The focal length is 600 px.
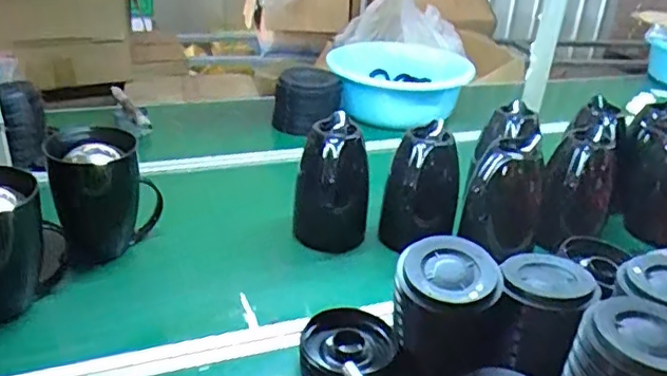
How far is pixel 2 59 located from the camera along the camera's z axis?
1.656m

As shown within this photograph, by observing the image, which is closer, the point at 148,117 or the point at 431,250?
the point at 431,250

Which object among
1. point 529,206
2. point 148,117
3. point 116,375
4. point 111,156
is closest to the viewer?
point 116,375

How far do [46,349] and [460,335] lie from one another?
0.525 meters

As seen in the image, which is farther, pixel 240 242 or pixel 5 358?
pixel 240 242

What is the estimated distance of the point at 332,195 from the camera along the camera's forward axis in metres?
1.055

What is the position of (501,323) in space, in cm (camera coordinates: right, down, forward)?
(20.5, 16.5, 73.5)

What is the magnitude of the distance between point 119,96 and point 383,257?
2.385ft

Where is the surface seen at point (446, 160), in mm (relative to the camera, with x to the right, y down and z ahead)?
(189, -47, 1002)

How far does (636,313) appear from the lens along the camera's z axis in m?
0.638

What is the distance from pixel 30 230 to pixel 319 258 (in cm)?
46.2

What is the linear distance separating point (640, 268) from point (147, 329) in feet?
2.105

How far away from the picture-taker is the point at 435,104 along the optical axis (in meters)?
1.556

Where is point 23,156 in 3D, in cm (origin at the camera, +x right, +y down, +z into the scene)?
(-57.1, -5.7, 111.1)

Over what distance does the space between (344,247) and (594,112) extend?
556 mm

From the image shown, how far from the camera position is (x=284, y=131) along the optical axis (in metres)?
1.465

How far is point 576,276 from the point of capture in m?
0.750

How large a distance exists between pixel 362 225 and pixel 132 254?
0.410m

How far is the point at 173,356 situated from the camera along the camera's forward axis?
773 millimetres

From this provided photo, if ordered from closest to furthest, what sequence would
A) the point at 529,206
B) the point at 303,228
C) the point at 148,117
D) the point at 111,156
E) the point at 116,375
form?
the point at 116,375 → the point at 111,156 → the point at 529,206 → the point at 303,228 → the point at 148,117

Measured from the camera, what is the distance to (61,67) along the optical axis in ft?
5.424

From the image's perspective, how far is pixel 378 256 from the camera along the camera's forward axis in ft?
3.519

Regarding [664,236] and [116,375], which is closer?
[116,375]
